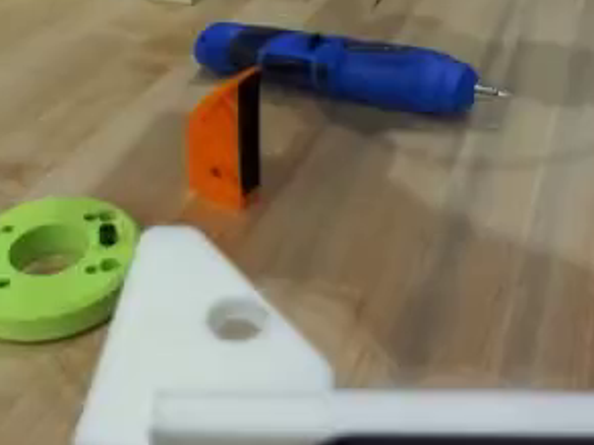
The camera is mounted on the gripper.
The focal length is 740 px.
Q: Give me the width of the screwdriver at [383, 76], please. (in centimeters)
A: 4.1
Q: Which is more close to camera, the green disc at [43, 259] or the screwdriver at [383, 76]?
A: green disc
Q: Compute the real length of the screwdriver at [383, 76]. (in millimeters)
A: 235
